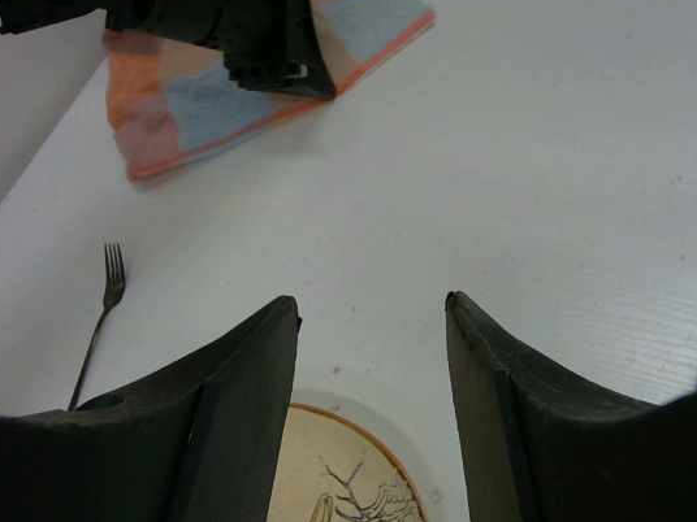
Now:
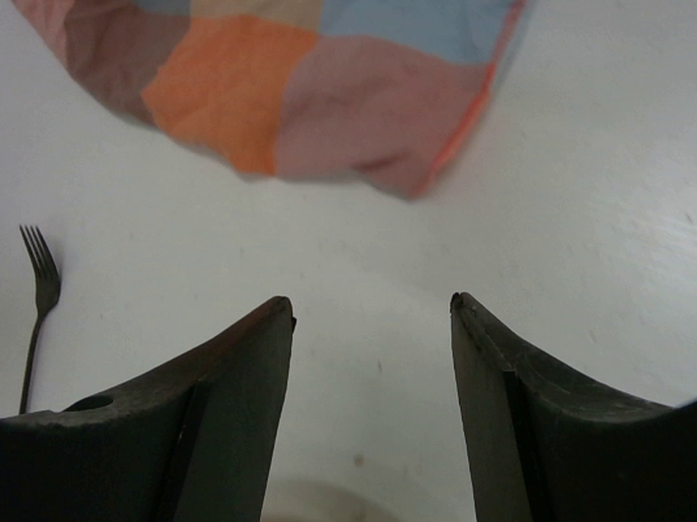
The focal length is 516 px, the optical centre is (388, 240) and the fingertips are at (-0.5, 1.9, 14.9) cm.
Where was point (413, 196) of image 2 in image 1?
[379, 204]
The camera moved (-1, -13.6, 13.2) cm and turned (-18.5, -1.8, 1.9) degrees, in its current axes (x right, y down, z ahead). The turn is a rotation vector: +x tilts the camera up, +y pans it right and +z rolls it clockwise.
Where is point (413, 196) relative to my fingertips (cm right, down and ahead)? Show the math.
Match in image 1: (379, 204)
Lens distortion: small
Corrected for the turn = (379, 204) rotated by (18.5, 1.8, -1.9) degrees = (391, 26)
Parallax in y = 26 - 196 = -170 px
Pixels from centre = 26 - 240 = -214 px
Depth = (focal length × move down - pixels from centre × move ahead) / parallax = (516 × (-13.6) - (-214) × 13.2) / (-170) = (-7017.6 - (-2824.8)) / (-170) = -4192.8 / (-170) = 24.7 cm
Right of the camera = (x - centre x) × depth / focal length = (413 - 388) × 24.7 / 516 = 1.2 cm
Down from the camera = (y - centre y) × depth / focal length = (196 - 240) × 24.7 / 516 = -2.1 cm
From the fingertips = (right, down, depth) - fingertips = (1.2, -2.1, 24.7) - (-0.5, 1.9, 14.9) = (1.7, -4.0, 9.8) cm
Between the fingers? no
